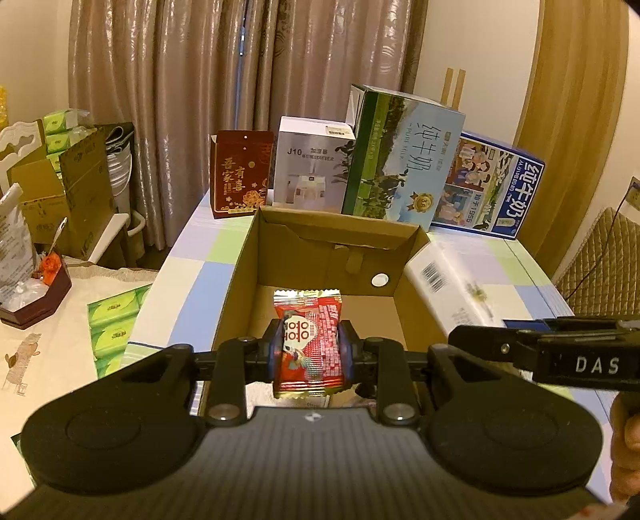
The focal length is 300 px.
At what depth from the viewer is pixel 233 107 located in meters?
1.248

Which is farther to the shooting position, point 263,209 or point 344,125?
point 344,125

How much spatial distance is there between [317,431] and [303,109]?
4.721 ft

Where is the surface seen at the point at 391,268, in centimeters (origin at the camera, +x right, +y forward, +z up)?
(11.0, 40.8, -2.1)

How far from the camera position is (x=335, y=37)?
108.0cm

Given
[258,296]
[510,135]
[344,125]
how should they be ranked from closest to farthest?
[258,296] → [344,125] → [510,135]

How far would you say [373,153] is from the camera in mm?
506

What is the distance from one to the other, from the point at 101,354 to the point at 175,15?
140.1 cm

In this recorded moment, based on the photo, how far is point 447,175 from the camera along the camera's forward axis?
54.2 cm

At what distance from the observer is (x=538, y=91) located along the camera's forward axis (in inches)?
20.53

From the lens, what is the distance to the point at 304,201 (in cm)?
55.8

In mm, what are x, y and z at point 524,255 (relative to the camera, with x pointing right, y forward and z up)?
(528, 609, -6)

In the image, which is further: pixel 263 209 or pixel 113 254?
pixel 113 254

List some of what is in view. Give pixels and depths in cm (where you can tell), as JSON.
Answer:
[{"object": "open brown cardboard box", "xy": [244, 256]}, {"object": "red foil snack packet", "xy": [310, 340], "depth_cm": 14.7}]

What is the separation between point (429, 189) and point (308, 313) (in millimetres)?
490

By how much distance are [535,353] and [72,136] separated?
136.2 centimetres

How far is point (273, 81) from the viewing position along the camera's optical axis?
1.224 meters

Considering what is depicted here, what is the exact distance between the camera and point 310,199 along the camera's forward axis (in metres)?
0.557
